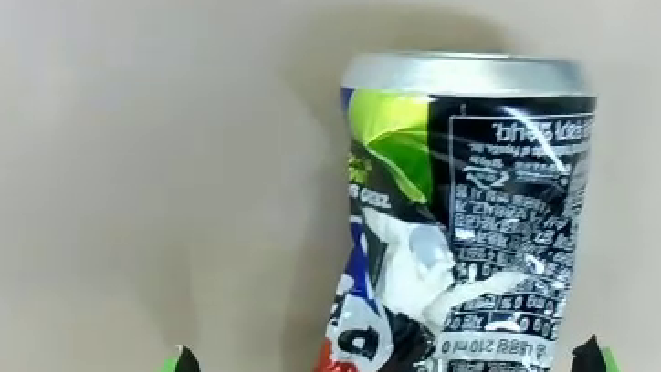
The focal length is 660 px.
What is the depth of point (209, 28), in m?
0.14
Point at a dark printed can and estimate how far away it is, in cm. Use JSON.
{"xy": [468, 161], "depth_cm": 11.2}
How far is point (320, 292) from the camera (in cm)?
16.1
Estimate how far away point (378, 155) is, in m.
0.12
